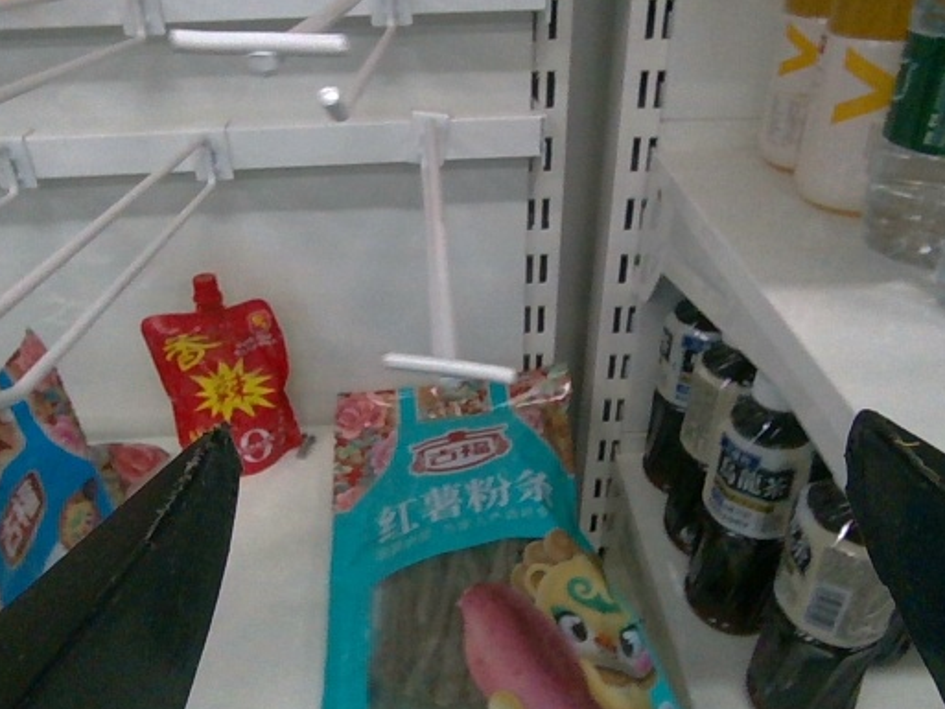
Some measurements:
Q1. How far forward until the jaws are level with the teal snack bag @ [483, 573]?
A1. 224 mm

Q2. Estimate the sideways and vertical offset of the teal snack bag @ [483, 573] from the gripper's line of sight.
A2. 0 mm to the left, then 303 mm down

